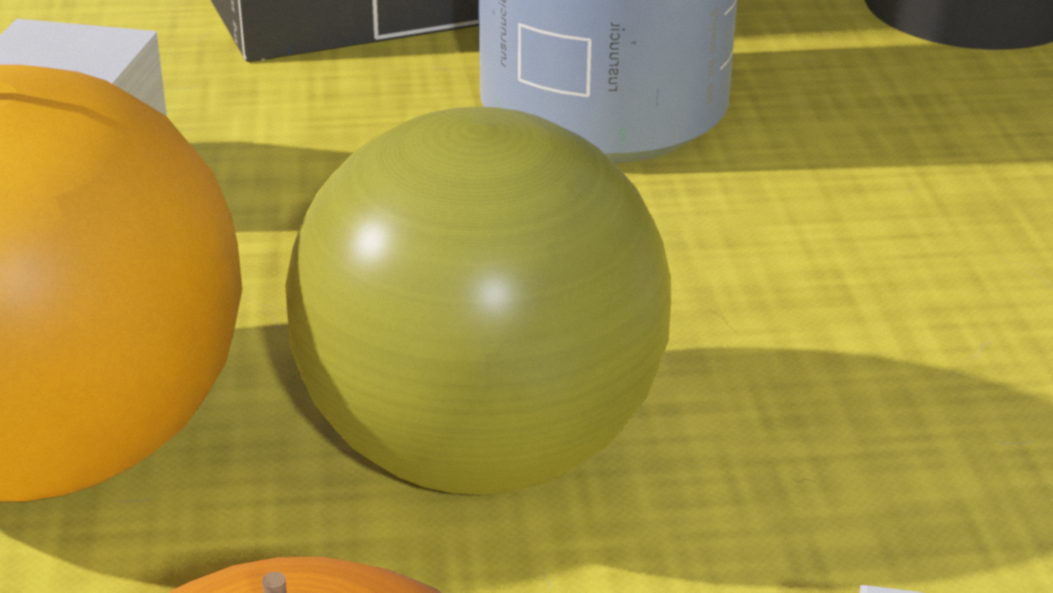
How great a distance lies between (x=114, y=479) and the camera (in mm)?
309

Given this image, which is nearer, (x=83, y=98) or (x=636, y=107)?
(x=83, y=98)

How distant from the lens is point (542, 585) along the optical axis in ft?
0.940

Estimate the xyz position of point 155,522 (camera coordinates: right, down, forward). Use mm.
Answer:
(-65, 39, 299)

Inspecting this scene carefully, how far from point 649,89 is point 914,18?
11.0 cm

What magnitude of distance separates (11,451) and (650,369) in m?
0.104

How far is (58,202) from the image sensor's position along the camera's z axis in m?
0.265

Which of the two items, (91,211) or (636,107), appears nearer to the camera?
(91,211)

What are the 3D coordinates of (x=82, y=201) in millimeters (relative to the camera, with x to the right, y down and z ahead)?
(-69, -15, 267)

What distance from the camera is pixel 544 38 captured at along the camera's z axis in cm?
38.7

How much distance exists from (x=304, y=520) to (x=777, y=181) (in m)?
0.155

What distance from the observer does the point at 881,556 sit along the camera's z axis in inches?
11.54

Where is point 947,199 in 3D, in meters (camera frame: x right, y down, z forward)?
(0.097, -0.022, 0.394)

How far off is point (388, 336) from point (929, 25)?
0.811 feet

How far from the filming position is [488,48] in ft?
1.328

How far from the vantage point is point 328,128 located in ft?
1.379

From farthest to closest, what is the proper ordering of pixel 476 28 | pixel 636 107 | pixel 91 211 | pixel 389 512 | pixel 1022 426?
pixel 476 28, pixel 636 107, pixel 1022 426, pixel 389 512, pixel 91 211

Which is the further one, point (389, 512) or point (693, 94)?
point (693, 94)

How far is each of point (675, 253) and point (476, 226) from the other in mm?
115

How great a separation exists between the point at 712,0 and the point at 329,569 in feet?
0.714

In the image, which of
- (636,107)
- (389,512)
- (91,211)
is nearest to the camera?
(91,211)

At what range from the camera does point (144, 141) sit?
0.282 meters

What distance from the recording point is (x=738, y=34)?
1.533 ft
